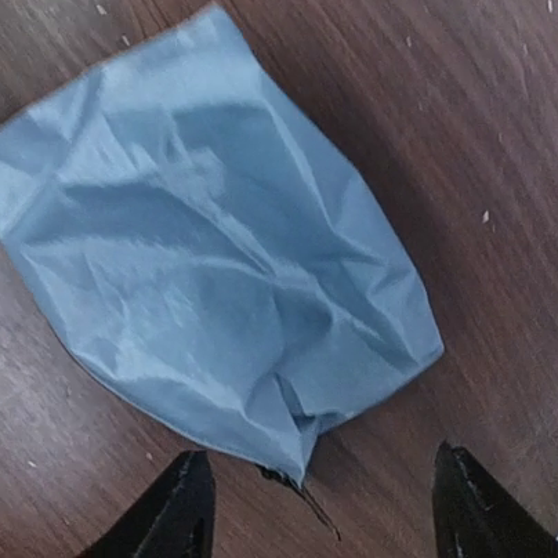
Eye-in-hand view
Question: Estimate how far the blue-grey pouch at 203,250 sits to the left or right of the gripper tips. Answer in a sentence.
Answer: Centering the tool tip on the blue-grey pouch at 203,250 calls for a sideways translation of 3.9 cm left.

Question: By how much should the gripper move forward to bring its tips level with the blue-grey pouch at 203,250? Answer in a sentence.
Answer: To be level with the blue-grey pouch at 203,250, the gripper must still advance 7.1 cm.

